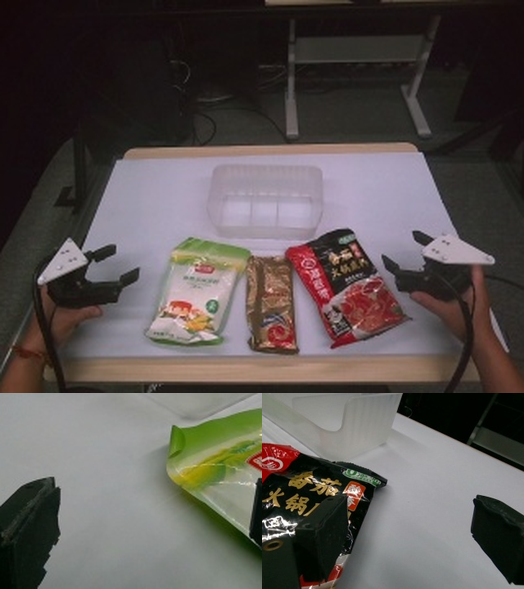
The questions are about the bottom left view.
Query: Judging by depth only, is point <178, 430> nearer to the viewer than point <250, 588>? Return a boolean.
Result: false
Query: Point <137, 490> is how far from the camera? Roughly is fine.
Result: It's 0.22 meters away.
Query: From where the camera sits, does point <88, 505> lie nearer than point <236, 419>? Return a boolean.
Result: true
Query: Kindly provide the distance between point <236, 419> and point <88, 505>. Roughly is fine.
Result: Best guess: 0.15 meters.
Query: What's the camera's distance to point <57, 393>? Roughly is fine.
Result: 0.33 meters or so.
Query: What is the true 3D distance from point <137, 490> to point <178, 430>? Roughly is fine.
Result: Straight line: 0.06 meters.
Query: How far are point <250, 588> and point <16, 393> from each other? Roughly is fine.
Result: The distance is about 0.32 meters.
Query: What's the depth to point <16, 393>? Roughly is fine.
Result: Close to 0.33 meters.
